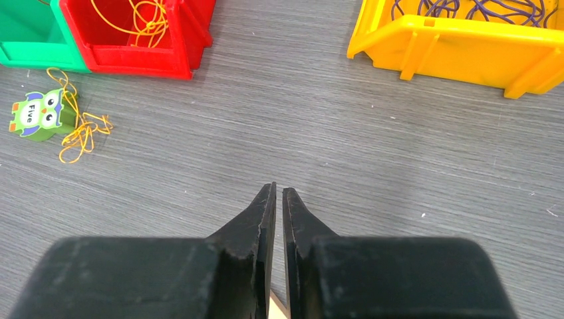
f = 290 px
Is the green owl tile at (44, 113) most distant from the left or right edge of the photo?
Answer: right
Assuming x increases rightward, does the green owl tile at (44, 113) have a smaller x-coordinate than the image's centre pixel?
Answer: yes
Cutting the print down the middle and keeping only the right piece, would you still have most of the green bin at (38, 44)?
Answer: no
